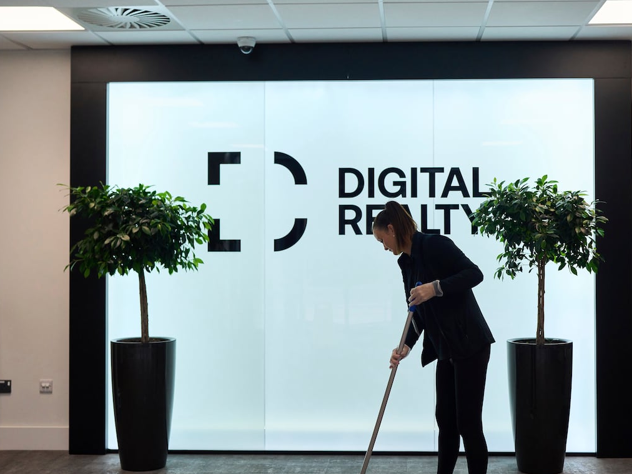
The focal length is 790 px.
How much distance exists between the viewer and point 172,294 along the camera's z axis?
570 cm

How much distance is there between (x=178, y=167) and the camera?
572cm

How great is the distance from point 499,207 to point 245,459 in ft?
7.90

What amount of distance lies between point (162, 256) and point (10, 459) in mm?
1805

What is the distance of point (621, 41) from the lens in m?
5.32

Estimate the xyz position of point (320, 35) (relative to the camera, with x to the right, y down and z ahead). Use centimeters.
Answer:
(3, -136, 532)

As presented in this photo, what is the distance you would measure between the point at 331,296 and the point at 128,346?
1.41 m

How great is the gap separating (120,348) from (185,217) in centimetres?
91

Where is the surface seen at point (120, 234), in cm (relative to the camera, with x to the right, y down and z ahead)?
(-117, -2, 486)

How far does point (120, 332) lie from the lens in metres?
5.74

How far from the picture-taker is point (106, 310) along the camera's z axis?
565 cm

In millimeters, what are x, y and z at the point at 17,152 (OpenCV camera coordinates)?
(-2117, -603, 5798)

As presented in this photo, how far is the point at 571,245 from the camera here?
15.5ft

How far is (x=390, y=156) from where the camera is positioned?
5.57 m

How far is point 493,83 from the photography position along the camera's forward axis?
5.50m

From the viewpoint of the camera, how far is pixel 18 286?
228 inches

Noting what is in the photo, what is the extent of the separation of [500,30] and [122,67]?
8.64 feet

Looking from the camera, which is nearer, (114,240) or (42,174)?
(114,240)

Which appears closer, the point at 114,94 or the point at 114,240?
the point at 114,240

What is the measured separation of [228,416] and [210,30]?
2.65 m
